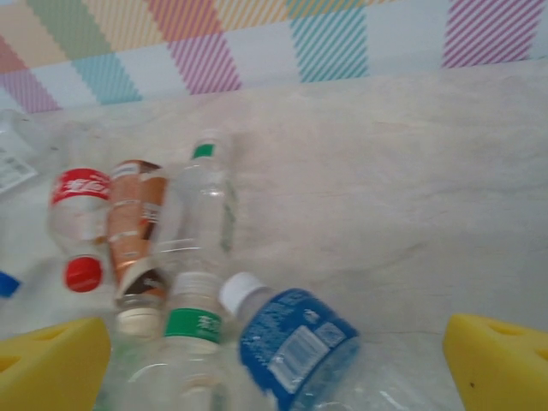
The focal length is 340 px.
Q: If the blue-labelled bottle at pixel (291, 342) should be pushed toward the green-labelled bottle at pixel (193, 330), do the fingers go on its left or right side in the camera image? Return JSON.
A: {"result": "right"}
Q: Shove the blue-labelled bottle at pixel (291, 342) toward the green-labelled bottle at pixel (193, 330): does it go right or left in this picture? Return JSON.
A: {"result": "left"}
